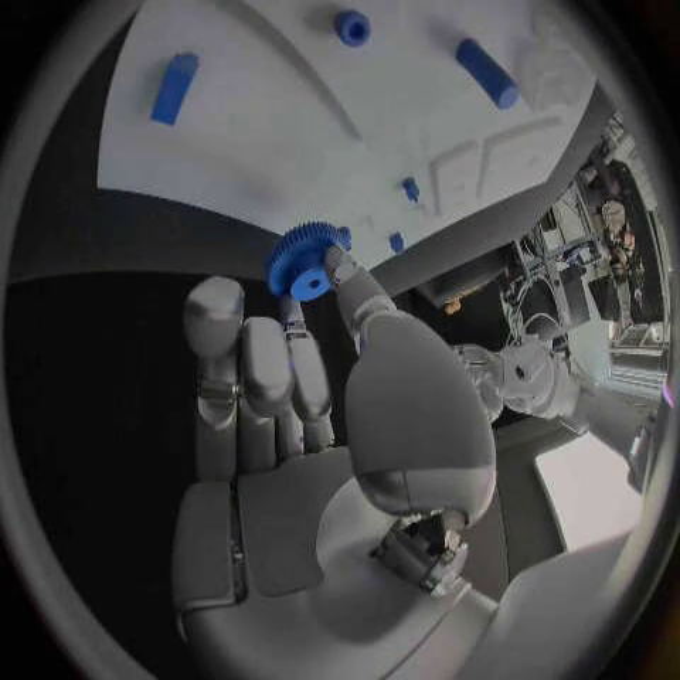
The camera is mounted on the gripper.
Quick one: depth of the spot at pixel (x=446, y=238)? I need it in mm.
around 333 mm

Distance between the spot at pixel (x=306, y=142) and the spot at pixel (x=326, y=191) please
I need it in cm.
around 5.2 cm

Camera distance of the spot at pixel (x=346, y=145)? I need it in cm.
around 11.2 cm

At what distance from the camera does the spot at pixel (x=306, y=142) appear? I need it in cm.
around 10.3 cm

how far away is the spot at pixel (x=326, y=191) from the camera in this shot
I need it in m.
around 0.153 m

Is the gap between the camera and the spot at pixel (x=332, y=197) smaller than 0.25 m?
yes

